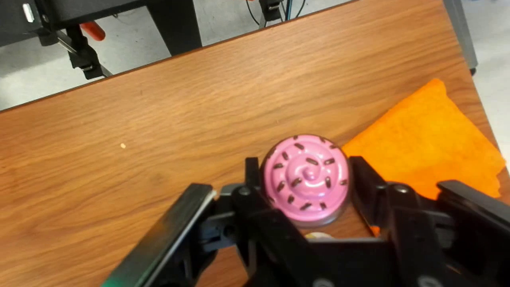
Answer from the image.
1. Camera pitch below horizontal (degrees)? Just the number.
83
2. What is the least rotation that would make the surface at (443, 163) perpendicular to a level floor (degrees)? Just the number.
88
